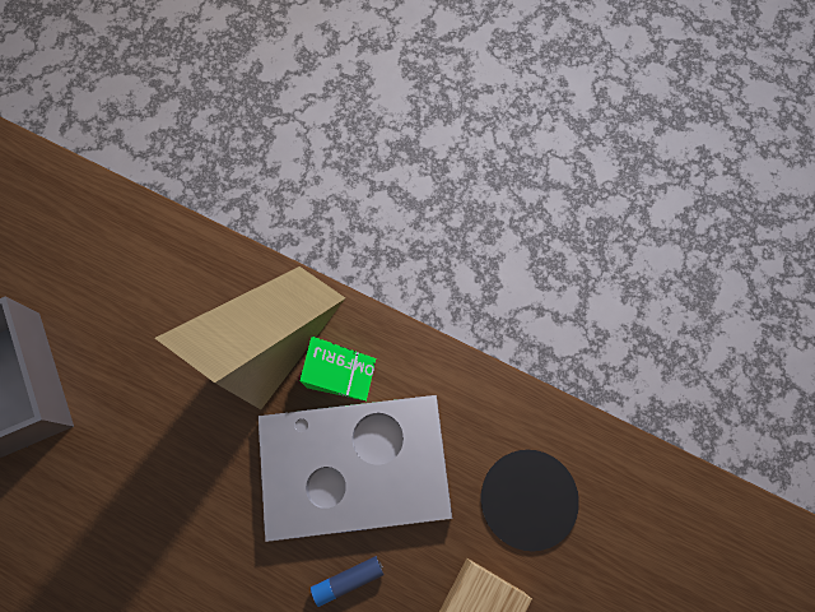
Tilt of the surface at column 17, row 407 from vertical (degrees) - 90 deg
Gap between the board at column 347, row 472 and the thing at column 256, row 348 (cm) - 0.8 cm
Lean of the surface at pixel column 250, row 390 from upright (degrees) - 0 deg
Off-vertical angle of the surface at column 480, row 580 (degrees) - 90 deg
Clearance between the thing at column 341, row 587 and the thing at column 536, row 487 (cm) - 10.4 cm
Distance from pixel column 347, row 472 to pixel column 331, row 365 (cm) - 10.1 cm
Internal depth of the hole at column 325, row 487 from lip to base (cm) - 1.7 cm
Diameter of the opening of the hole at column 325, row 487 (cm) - 3.7 cm
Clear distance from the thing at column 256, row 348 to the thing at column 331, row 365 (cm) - 0.7 cm
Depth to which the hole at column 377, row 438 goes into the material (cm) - 1.6 cm
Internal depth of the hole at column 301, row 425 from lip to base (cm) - 0.4 cm
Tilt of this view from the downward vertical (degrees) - 16 deg
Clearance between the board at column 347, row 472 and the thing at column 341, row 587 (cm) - 2.4 cm
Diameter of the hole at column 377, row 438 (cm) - 4.9 cm
